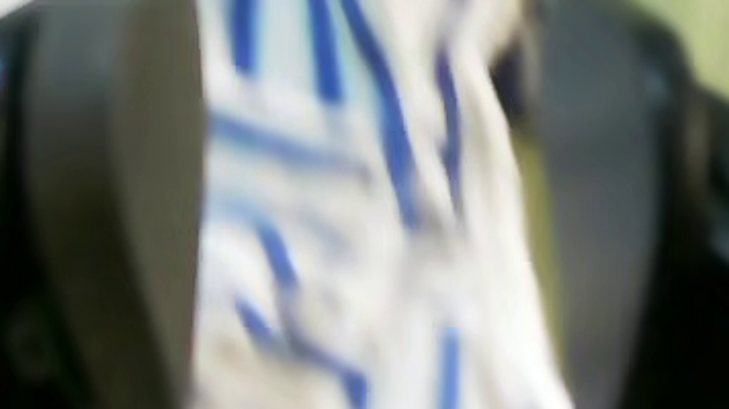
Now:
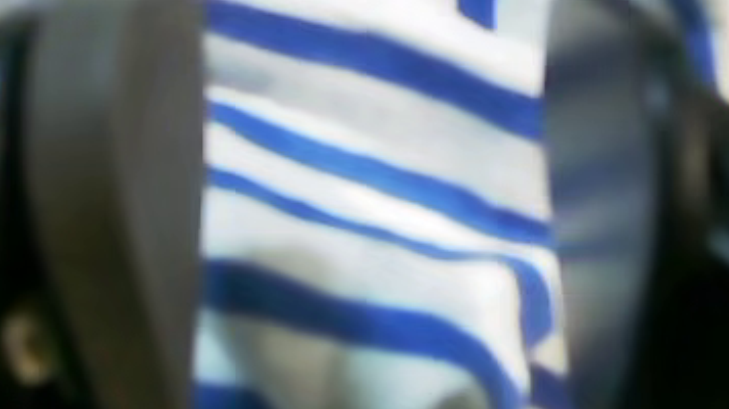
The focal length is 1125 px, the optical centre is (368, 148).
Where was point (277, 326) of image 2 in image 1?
hidden
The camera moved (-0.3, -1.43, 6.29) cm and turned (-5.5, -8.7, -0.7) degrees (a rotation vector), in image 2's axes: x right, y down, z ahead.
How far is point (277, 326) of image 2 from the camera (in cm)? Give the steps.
Match in image 1: hidden, so can't triangulate
Depth ≈ 13.6 cm
